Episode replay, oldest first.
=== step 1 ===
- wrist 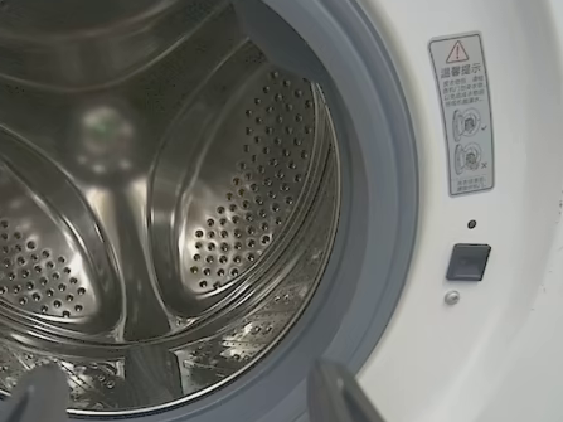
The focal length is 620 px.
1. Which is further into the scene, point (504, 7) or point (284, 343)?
point (284, 343)
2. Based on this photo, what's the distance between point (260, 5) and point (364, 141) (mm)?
85 millimetres
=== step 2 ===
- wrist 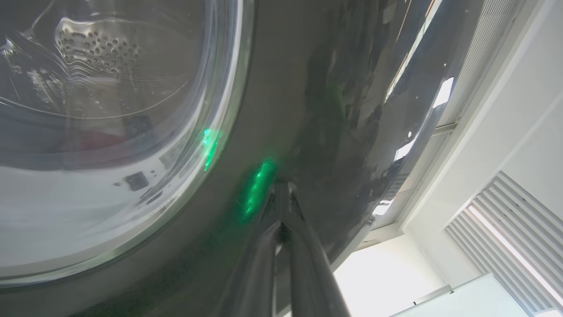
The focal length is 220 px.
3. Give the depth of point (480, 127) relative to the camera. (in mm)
1694 millimetres
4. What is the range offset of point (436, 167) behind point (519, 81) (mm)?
641 millimetres
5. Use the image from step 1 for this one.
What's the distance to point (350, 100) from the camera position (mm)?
316 millimetres
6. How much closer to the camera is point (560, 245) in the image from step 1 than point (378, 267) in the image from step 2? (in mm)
1828 millimetres
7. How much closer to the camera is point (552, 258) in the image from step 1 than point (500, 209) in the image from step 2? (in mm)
1297 millimetres
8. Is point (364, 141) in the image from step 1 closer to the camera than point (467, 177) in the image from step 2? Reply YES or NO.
YES
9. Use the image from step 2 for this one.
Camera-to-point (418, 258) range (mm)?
2241 millimetres
